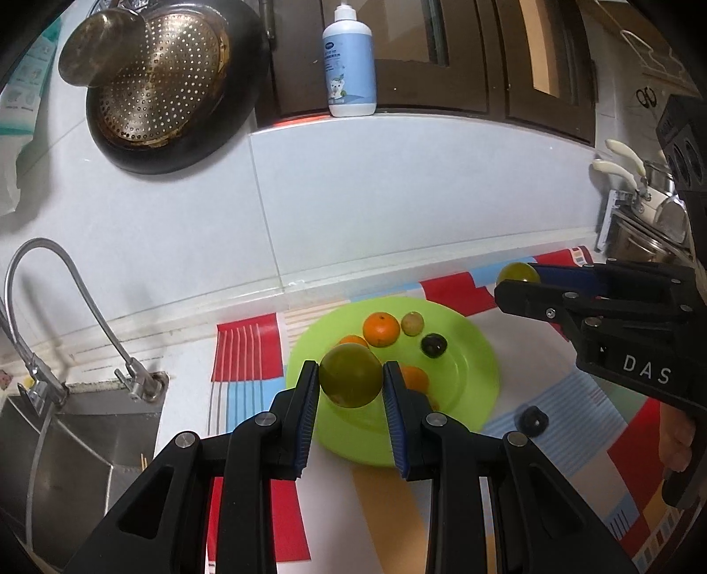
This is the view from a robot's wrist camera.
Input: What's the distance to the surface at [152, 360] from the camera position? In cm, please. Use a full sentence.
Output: The distance from the camera to the surface at [152, 360] is 31.6cm.
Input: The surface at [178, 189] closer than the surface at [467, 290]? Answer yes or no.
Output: Yes.
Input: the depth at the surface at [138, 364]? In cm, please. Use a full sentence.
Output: The surface at [138, 364] sits 26.3cm from the camera.
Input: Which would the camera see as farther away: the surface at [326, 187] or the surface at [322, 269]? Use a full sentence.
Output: Seen from the camera, of the surface at [326, 187] and the surface at [322, 269] the further one is the surface at [322, 269].
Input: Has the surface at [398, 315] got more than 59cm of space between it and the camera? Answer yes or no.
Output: No.
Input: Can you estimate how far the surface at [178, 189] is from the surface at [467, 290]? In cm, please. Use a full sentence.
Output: The actual distance between the surface at [467, 290] and the surface at [178, 189] is close to 40.0cm.
